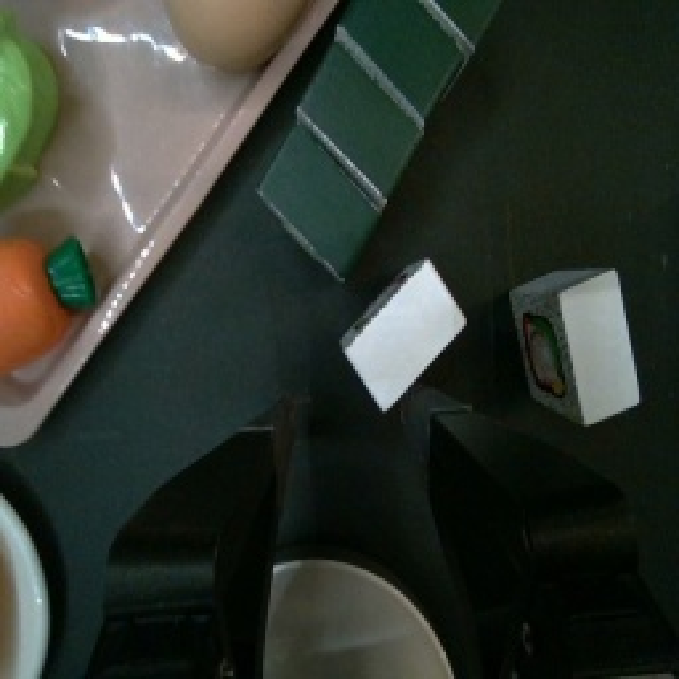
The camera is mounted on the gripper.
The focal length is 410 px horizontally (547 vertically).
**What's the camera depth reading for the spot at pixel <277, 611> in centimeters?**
17.1 cm

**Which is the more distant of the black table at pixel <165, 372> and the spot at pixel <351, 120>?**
the black table at pixel <165, 372>

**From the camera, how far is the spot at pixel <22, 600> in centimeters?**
16.5 cm

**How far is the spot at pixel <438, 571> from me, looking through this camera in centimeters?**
17.7 cm

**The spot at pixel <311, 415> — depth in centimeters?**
17.1 cm

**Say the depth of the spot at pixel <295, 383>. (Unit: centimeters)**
16.9 cm

